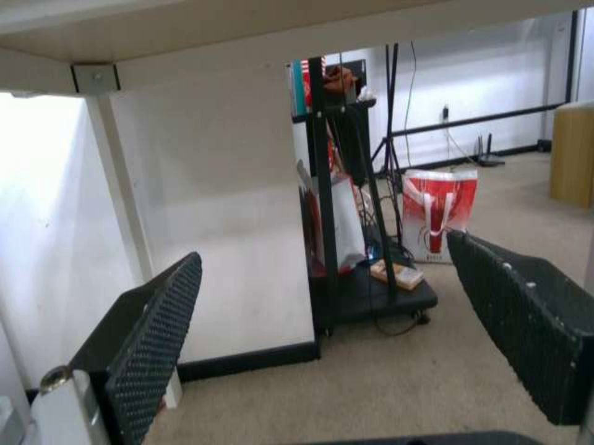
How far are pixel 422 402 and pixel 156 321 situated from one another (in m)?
0.86

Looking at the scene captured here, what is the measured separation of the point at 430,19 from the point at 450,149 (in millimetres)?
2624

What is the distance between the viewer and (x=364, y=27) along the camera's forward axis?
654 millimetres

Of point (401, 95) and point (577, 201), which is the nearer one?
point (577, 201)

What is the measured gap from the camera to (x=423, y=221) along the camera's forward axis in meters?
1.36

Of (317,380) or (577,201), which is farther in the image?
(577,201)

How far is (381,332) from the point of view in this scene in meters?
1.05

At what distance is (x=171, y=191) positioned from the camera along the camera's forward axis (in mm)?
838

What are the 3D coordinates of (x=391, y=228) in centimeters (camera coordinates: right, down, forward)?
(50.9, -0.6, 166.4)

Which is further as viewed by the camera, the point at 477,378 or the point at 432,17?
the point at 477,378

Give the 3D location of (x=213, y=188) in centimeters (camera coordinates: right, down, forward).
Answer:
(-23.7, -8.7, 84.3)

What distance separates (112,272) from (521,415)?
3.675 ft

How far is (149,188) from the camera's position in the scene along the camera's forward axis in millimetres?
834

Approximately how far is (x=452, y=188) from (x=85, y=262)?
137.3 cm

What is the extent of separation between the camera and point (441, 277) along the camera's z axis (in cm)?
129.5

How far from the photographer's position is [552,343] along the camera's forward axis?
0.234ft

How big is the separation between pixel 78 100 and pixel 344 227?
0.86 meters

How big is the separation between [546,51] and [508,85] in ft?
1.24

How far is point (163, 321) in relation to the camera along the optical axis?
0.298 feet

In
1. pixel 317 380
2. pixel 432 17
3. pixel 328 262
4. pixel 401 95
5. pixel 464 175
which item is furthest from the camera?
pixel 401 95

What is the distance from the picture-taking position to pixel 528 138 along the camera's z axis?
2972 millimetres

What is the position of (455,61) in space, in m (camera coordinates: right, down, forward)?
(1.462, -1.187, 2.791)

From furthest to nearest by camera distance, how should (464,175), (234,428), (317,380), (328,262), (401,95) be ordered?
(401,95)
(464,175)
(328,262)
(317,380)
(234,428)
